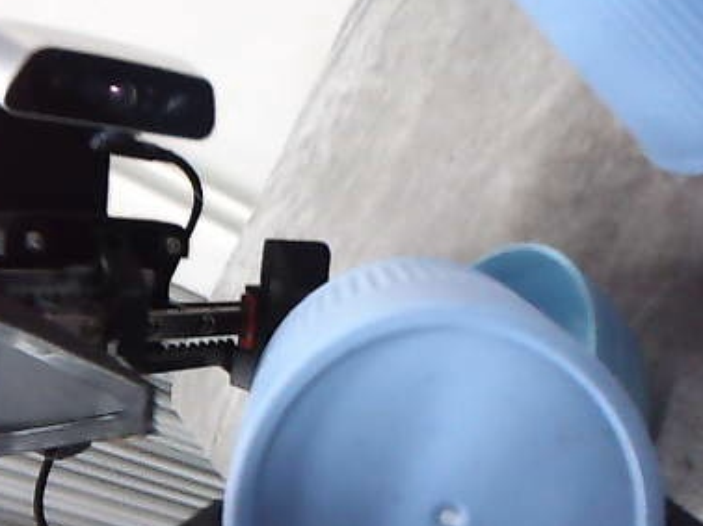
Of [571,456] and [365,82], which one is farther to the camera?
[365,82]

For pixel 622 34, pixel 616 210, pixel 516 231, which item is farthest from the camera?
pixel 516 231

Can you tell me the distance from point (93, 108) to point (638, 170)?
22.4cm

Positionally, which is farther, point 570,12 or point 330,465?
point 570,12

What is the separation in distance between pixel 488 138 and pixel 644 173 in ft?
0.489

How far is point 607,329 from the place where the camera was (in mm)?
259

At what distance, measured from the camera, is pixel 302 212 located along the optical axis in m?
0.725

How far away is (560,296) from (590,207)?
91mm

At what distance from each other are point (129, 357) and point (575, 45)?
16.2 centimetres

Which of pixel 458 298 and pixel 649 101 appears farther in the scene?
pixel 649 101

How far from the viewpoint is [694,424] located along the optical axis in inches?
10.70

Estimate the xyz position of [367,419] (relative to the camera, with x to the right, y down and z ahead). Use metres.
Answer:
(0.002, 0.019, 0.100)

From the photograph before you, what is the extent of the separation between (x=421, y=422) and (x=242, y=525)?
0.080 feet

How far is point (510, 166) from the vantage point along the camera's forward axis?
1.493ft

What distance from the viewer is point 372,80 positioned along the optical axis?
710mm

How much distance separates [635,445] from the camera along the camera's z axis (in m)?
0.097

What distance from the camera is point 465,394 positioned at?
99 mm

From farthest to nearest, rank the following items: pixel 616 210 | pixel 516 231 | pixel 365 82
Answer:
pixel 365 82 > pixel 516 231 > pixel 616 210

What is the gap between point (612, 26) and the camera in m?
0.228

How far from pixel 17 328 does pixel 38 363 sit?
1.3cm

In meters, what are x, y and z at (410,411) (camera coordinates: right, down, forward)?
(0.007, 0.018, 0.100)

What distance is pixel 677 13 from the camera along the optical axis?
221 millimetres

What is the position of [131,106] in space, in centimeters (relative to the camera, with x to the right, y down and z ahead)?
(-6.3, -4.5, 25.6)
